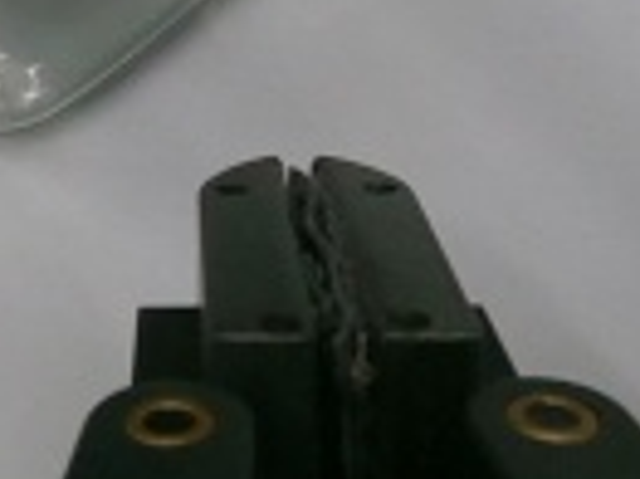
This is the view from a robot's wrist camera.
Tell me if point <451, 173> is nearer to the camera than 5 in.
No
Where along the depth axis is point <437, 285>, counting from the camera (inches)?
Roughly 3.3 in from the viewpoint.
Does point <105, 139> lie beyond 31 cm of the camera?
No
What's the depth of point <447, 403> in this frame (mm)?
That's 77 mm.
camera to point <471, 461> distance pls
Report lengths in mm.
Approximately 71 mm.
